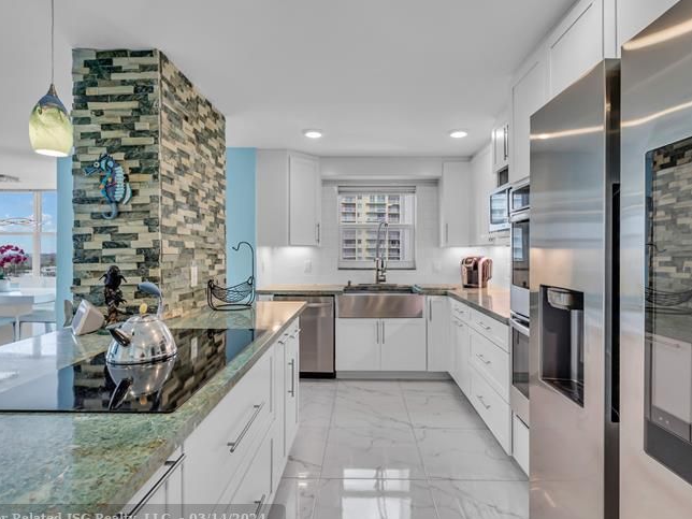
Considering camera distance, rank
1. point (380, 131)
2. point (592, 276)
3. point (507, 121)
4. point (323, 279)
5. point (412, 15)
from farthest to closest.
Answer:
1. point (323, 279)
2. point (380, 131)
3. point (507, 121)
4. point (412, 15)
5. point (592, 276)

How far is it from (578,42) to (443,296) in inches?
103

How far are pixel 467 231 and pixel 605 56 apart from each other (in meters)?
2.91

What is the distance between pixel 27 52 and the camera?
2201 mm

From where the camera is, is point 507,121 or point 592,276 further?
point 507,121

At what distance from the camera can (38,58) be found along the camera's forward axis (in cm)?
228

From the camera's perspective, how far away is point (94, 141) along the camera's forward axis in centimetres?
210

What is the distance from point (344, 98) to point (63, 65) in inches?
65.4

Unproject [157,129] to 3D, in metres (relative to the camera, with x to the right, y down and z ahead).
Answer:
(-0.96, -0.66, 2.06)

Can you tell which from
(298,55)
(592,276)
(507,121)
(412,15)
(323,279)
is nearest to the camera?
(592,276)

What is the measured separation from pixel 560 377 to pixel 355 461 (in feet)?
4.93

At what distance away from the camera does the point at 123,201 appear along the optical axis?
2053 millimetres

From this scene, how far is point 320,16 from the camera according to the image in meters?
1.78

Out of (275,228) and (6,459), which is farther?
(275,228)

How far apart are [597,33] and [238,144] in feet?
10.4

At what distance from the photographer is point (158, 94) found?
2.07 metres

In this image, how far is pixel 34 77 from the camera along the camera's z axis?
257 centimetres

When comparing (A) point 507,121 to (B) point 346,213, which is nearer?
(A) point 507,121

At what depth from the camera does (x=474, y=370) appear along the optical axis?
2.96 metres

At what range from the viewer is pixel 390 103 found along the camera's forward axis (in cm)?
280

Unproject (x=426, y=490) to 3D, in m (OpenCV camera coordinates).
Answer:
(0.42, 1.20, 2.06)

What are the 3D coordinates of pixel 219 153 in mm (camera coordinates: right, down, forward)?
(-942, -795, 3013)

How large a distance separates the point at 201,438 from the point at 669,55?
1.30 meters
